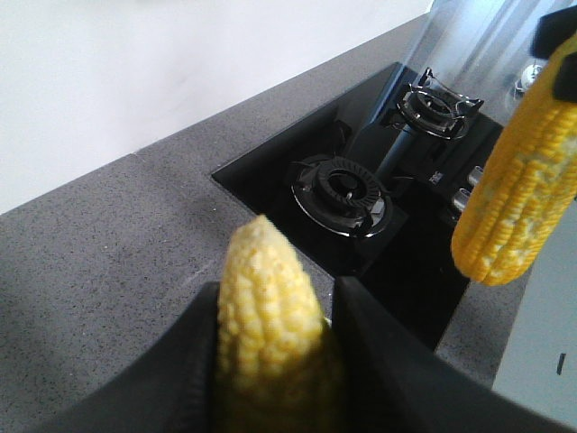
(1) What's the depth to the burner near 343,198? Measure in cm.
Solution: 69.4
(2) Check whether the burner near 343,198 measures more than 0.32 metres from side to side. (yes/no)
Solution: No
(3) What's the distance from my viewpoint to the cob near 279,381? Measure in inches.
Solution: 3.6
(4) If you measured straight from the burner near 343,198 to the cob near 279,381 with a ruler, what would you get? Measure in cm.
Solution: 61.2
